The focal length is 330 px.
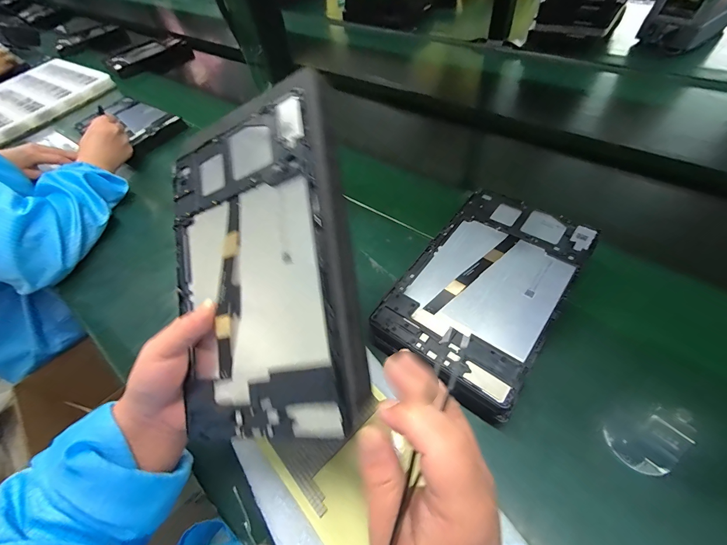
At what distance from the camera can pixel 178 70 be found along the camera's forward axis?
108.9 centimetres

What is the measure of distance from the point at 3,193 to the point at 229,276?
0.437m

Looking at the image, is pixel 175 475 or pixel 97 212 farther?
pixel 97 212

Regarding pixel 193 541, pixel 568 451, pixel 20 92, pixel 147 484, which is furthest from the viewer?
pixel 20 92

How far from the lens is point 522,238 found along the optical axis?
37.5cm

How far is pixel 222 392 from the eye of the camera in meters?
0.242

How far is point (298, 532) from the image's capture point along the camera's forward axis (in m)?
0.277

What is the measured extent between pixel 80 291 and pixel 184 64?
947 mm

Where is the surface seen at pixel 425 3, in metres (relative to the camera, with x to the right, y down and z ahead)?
(0.179, -0.777, 0.939)

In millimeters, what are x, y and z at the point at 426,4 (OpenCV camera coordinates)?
(182, -780, 946)

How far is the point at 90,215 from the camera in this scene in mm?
515

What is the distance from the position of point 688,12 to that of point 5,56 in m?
1.734

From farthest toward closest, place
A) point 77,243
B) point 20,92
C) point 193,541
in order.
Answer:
point 20,92
point 77,243
point 193,541

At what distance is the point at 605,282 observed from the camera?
40.7cm

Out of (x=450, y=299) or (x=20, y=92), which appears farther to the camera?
(x=20, y=92)

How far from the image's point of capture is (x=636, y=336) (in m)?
0.364

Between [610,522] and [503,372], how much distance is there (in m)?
0.142

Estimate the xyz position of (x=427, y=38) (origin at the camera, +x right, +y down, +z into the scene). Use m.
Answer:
(0.192, -0.705, 0.979)

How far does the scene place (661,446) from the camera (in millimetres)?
259

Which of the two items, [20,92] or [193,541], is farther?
[20,92]

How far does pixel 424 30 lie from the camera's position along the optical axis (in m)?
0.956

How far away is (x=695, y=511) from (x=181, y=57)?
4.890 feet

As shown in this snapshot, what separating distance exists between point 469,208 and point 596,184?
0.474m
